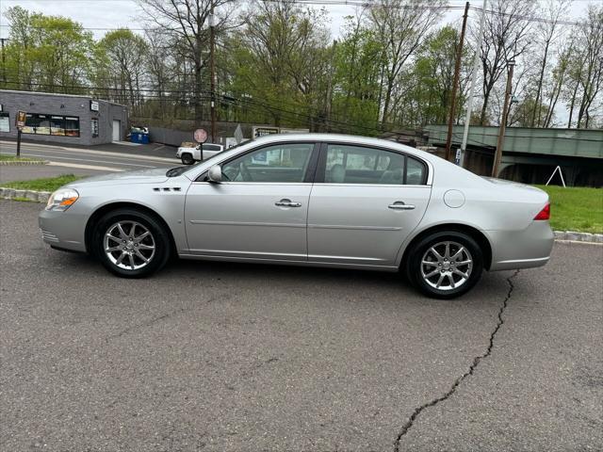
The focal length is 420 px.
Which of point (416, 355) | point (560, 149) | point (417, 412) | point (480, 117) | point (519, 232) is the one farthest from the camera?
point (480, 117)

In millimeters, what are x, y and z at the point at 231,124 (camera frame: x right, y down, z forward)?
(-7988, -11526, 47312)

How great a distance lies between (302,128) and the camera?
129ft

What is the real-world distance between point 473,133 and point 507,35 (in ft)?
54.4

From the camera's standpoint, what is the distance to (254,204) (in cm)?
416

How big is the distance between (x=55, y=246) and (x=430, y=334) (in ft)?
12.7

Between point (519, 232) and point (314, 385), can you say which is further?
point (519, 232)

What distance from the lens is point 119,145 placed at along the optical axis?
41.1m

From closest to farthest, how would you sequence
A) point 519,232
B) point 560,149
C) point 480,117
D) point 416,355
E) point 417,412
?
point 417,412
point 416,355
point 519,232
point 560,149
point 480,117

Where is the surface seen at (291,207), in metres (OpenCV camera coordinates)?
(-0.10, -0.18, 4.13)

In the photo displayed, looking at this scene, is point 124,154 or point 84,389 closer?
point 84,389

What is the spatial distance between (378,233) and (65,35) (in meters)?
63.0

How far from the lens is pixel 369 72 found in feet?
141

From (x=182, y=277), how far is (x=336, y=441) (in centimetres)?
277

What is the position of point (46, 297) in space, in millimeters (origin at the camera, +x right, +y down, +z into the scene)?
(-2331, 651, 3803)

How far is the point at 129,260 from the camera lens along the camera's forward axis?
4344 millimetres

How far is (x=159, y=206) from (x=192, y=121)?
46.5m

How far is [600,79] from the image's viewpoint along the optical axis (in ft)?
137

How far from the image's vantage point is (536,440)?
7.54 ft

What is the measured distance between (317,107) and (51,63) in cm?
3509

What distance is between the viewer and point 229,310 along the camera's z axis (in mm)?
3740

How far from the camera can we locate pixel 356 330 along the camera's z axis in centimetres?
349

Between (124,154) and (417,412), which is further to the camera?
(124,154)
